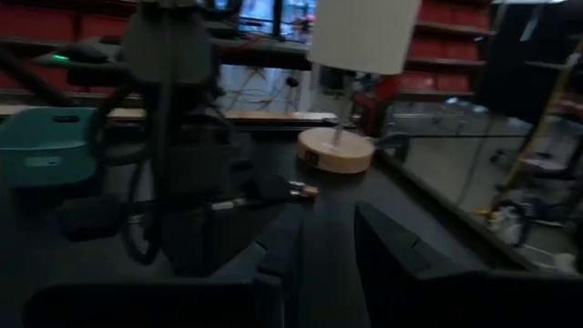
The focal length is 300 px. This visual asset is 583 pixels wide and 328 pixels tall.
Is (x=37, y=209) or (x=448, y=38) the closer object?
(x=37, y=209)

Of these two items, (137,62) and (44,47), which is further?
(44,47)

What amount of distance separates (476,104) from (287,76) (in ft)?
10.495

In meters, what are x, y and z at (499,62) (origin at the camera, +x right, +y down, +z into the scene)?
(2.273, -1.135, 3.226)

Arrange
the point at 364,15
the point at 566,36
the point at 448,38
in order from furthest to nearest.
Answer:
the point at 448,38 > the point at 566,36 > the point at 364,15

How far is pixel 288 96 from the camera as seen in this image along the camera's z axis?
1.332 metres

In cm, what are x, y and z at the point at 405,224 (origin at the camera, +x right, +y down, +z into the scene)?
(15.3, 8.2, 40.2)

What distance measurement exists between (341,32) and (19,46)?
7.597ft

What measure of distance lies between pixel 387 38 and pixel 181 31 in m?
0.328

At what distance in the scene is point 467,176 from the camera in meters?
2.560

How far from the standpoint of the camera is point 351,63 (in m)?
0.445

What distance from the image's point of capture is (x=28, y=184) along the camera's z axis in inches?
13.72

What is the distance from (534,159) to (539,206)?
0.681m

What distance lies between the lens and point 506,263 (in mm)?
346

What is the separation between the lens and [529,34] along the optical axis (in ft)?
9.810

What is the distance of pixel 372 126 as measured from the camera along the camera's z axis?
324.8cm

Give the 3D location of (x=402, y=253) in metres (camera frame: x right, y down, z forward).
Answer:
(0.024, 0.020, 0.067)

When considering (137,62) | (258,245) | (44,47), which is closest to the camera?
(258,245)

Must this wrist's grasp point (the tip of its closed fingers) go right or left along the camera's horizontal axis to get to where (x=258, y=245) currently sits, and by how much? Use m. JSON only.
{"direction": "left", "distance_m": 0.019}

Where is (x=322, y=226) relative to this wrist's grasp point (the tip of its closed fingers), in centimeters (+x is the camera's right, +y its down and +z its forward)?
(2.6, 6.0, 26.8)

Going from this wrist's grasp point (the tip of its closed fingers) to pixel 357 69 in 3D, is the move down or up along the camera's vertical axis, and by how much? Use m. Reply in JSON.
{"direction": "up", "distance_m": 0.163}

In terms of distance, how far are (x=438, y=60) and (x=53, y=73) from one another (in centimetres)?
337.8

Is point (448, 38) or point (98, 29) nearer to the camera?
point (98, 29)

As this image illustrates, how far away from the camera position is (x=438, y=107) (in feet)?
11.753

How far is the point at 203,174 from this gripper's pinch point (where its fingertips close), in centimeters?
13.5

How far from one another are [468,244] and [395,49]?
0.973ft

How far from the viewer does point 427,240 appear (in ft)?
1.247
